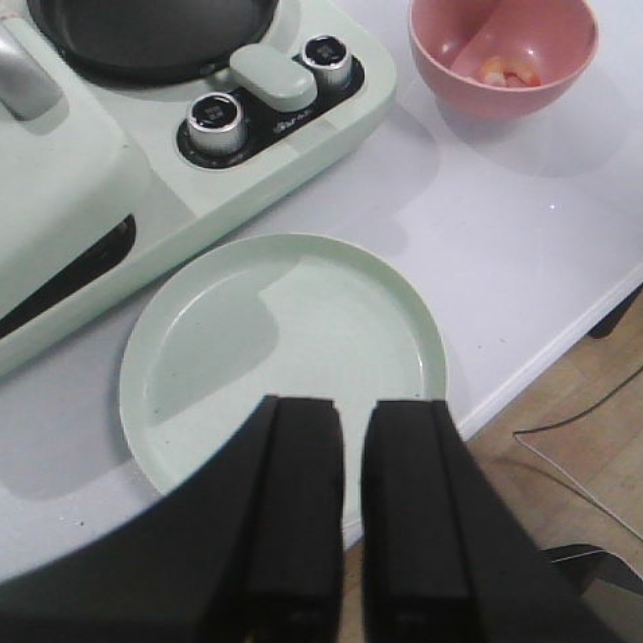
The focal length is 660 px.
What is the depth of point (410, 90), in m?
0.513
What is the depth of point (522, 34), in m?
0.514
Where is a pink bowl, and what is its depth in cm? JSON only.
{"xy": [541, 36], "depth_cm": 50.7}
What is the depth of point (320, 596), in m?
0.071
